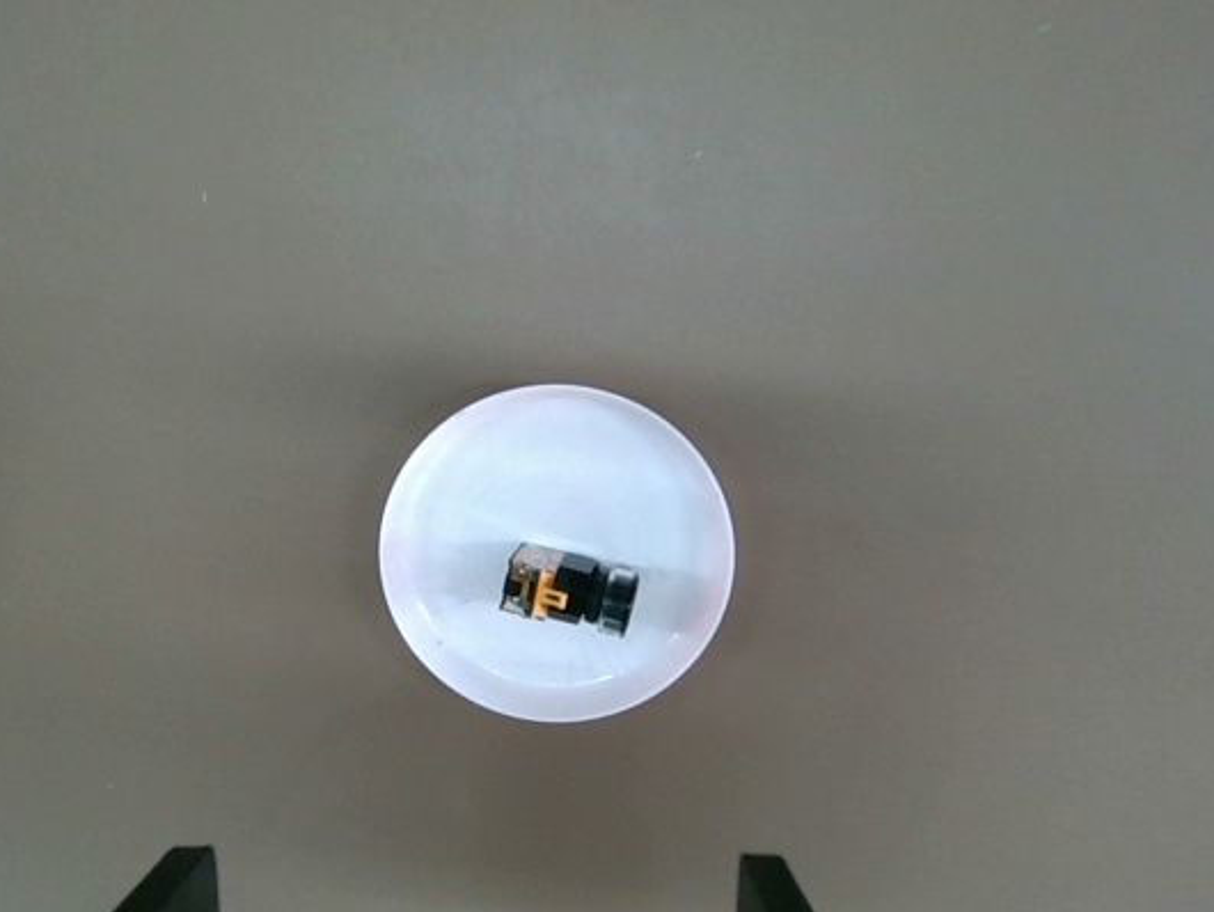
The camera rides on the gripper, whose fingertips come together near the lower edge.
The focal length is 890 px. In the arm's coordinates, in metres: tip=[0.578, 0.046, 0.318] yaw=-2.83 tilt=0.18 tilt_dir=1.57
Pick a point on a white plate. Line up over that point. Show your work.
White plate: at (566, 468)
Where the gripper would land: (549, 499)
Error right in the picture ≈ 0.008 m
Error up in the picture ≈ 0.016 m
Picture right, in the arm's axes = (cos(yaw), sin(yaw)) = (cos(-2.83), sin(-2.83)) = (-0.952, -0.307)
Picture up, in the arm's axes = (-sin(yaw), cos(yaw)) = (0.307, -0.952)
Move = error right × picture right + error up × picture up = 0.008 × (-0.952, -0.307) + 0.016 × (0.307, -0.952) = (-0.003, -0.018) m
Goal = tip + move = (0.578, 0.046) + (-0.003, -0.018) = (0.575, 0.028) m
Distance to move = √((-0.003)² + (-0.018)²) = 0.018 m
Lined up already (within 0.02 m)? 0.018 < 0.02, so yes
